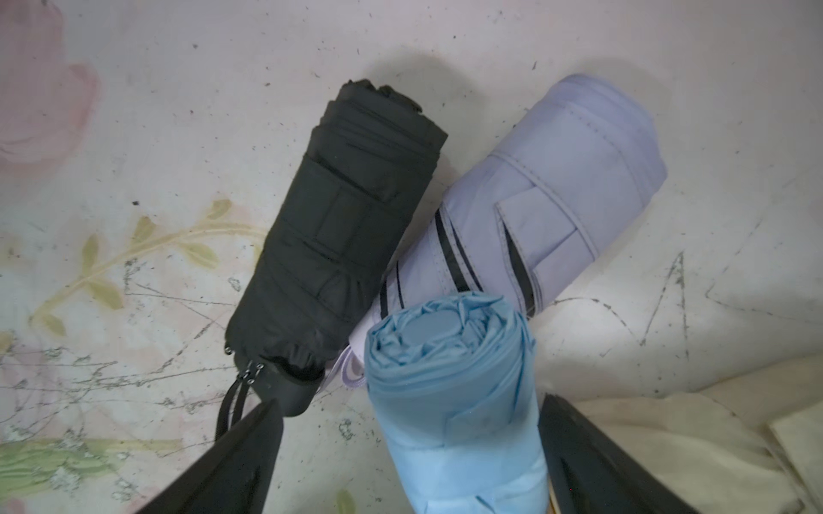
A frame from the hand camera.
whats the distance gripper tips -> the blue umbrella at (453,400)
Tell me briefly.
It's 0.018 m.
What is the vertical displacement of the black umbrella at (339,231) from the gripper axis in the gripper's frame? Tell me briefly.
Target offset 0.040 m up.
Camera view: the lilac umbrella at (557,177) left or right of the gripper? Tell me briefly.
My answer: right.
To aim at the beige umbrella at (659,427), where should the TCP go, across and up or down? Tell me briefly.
That's 0.107 m to the right and 0.029 m down.
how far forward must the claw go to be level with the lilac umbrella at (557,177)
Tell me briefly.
Around 0.054 m forward.
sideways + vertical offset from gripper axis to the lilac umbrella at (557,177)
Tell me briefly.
You'd move 0.059 m to the right and 0.061 m up.
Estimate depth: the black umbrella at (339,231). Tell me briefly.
The camera is 0.124 m from the black umbrella at (339,231).
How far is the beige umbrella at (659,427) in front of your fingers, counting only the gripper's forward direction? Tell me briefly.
0.017 m from the fingertips.
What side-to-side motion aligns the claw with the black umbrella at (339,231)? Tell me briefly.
0.030 m to the left, more or less.
